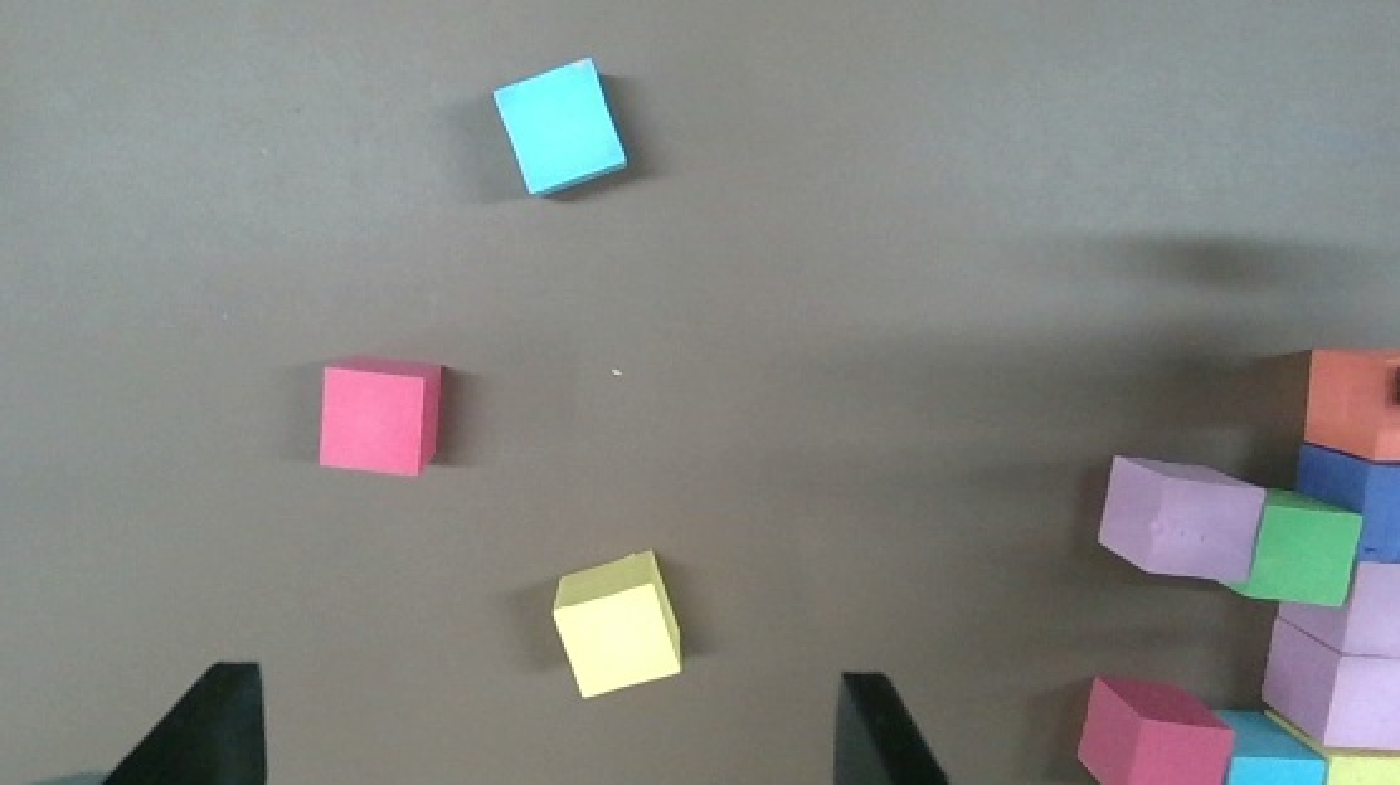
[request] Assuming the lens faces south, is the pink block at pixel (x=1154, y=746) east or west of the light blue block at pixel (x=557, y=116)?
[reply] west
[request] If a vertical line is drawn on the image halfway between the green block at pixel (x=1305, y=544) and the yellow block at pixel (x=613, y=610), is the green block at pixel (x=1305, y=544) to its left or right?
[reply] right
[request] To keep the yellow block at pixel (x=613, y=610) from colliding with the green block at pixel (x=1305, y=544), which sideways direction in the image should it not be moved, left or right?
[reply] right
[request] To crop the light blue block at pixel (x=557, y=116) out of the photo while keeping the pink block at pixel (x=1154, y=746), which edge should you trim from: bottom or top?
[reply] top
